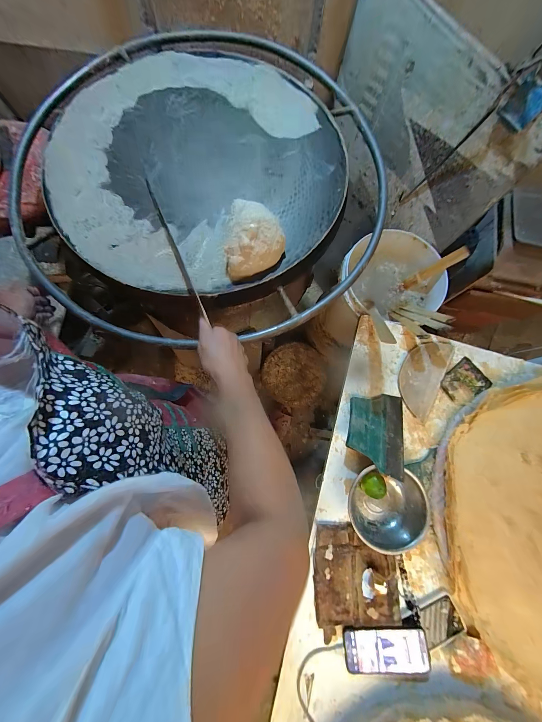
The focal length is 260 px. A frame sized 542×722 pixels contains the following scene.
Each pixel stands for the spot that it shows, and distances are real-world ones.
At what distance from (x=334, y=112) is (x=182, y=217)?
0.49 meters

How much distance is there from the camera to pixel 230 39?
0.69 meters

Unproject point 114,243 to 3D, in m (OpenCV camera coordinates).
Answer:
(-0.311, -0.234, 0.520)

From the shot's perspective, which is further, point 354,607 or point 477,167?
point 477,167

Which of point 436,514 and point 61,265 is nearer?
point 436,514

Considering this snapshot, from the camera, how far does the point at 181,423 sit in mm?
422

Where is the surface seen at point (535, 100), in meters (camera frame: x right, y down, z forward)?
(0.500, -0.492, 0.495)

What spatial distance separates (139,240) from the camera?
0.52 m

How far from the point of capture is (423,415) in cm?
63.3

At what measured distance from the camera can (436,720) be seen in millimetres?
467

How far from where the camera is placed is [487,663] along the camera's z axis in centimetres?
50.8

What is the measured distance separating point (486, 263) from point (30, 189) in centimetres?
146.8

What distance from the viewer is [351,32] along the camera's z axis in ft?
2.18

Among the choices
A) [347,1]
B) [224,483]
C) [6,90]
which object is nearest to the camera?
[224,483]

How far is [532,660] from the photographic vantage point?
49.8cm

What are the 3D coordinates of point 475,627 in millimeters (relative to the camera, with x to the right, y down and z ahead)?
(410, 535, 525)

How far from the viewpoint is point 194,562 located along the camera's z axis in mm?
175

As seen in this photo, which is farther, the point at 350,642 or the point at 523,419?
the point at 523,419

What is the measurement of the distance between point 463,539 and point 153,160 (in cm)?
102.3

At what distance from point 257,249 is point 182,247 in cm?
15.3

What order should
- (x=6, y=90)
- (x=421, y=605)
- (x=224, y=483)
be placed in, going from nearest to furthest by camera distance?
1. (x=224, y=483)
2. (x=421, y=605)
3. (x=6, y=90)

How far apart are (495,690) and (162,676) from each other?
835 mm

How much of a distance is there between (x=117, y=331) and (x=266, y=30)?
990 millimetres
